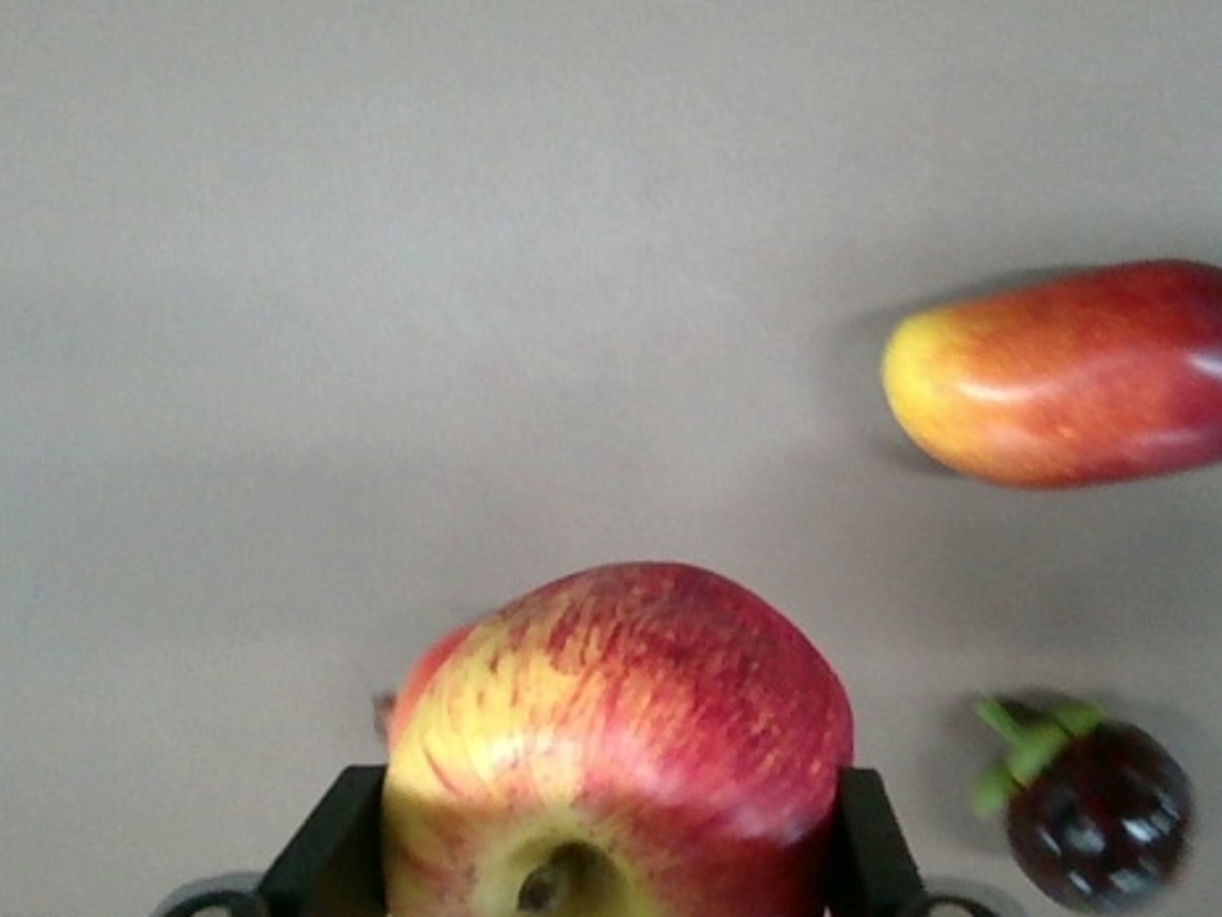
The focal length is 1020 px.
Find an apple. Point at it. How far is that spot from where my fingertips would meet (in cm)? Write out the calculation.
Where the fingertips would meet: at (608, 845), depth ≈ 16.4 cm
Apple: at (620, 752), depth ≈ 13.4 cm
Forward = object depth − fingertip depth = 13.4 − 16.4 = -3.0 cm
Right of the fingertips ≈ 0.4 cm
Down from the fingertips ≈ -2.4 cm
Distance = √(forward² + right² + down²) = √((-3.0)² + 0.4² + (-2.4)²) = 3.9 cm
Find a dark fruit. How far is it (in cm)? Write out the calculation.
Pixel: (1089, 791)
Edges: (975, 801), (1190, 813)
Span in the image = √((1190 − 975)² + (813 − 801)²) = 215 px
Actual span ≈ 6.5 cm
Distance from the camera = focal length × actual span ÷ span in the image = 1020 × 6.5 ÷ 215 = 30.8 cm
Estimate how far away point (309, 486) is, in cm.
39.1
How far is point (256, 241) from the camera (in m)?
0.376
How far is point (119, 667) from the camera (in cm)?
42.0
